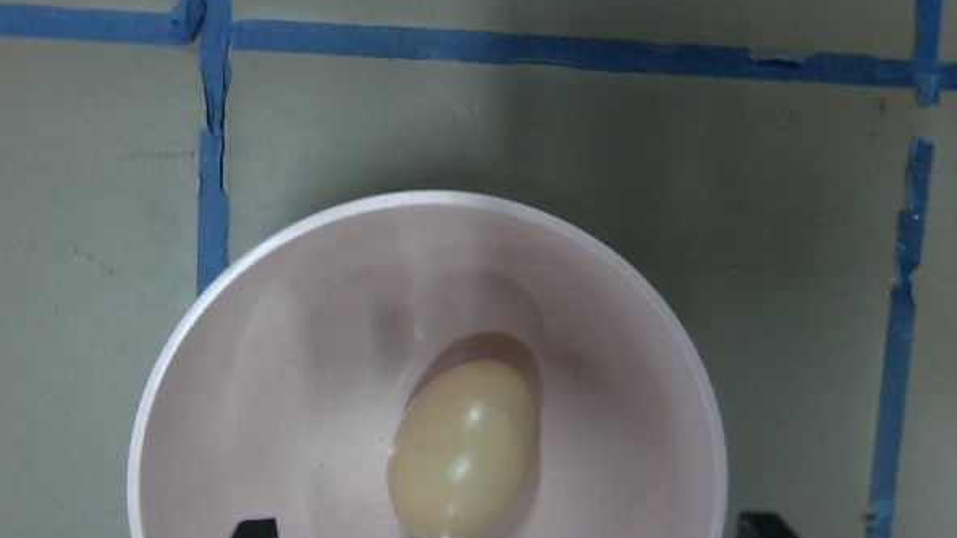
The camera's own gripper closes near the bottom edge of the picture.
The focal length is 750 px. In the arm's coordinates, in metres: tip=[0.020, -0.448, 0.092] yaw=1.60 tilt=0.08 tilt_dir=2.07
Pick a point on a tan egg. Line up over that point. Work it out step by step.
Tan egg: at (463, 462)
Going straight down, the gripper lands at: (472, 447)
Offset right in the picture ≈ -0.003 m
Offset up in the picture ≈ -0.004 m
Picture right, in the arm's axes = (cos(yaw), sin(yaw)) = (cos(1.60), sin(1.60)) = (-0.029, 1.000)
Picture up, in the arm's axes = (-sin(yaw), cos(yaw)) = (-1.000, -0.029)
Move = offset right · picture right + offset up · picture up = -0.003 · (-0.029, 1.000) + (-0.004) · (-1.000, -0.029) = (0.004, -0.003) m
Target = tip + move = (0.020, -0.448) + (0.004, -0.003) = (0.024, -0.451) m
Length of the move = √(0.004² + (-0.003)²) = 0.005 m
Lined up before the move (within 0.02 m)? 0.005 < 0.02, so yes
